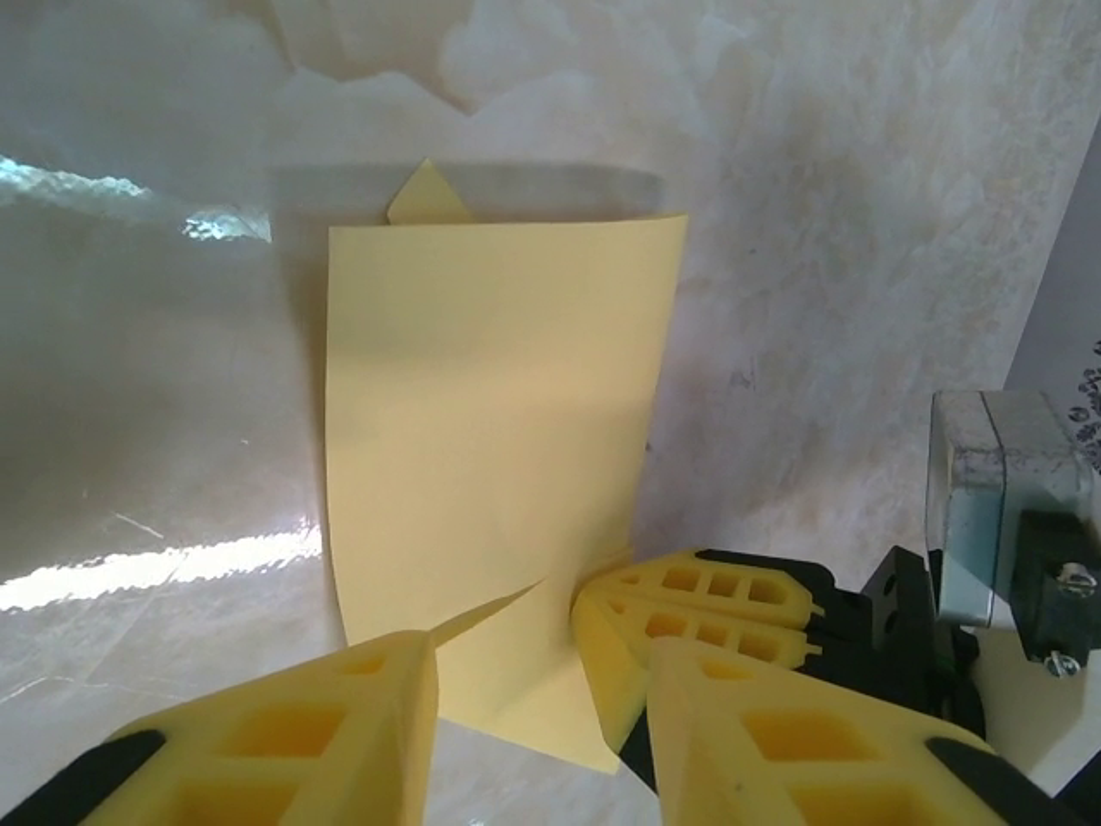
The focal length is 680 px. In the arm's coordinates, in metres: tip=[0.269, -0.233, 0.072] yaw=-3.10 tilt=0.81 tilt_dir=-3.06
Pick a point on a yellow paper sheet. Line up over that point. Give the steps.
Yellow paper sheet: pixel (494, 348)
Going straight down, the gripper lands at: (325, 507)
Gap right in the picture ≈ 0.042 m
Gap up in the picture ≈ 0.023 m
Picture right, in the arm's axes = (cos(yaw), sin(yaw)) = (cos(-3.10), sin(-3.10)) = (-0.999, -0.042)
Picture up, in the arm's axes = (-sin(yaw), cos(yaw)) = (0.042, -0.999)
Move = gap right × picture right + gap up × picture up = 0.042 × (-0.999, -0.042) + 0.023 × (0.042, -0.999) = (-0.041, -0.025) m
Target = tip + move = (0.269, -0.233) + (-0.041, -0.025) = (0.228, -0.258) m
Distance to move = √((-0.041)² + (-0.025)²) = 0.048 m
Lined up to begin with (within 0.02 m)? 0.048 ≥ 0.02, so no
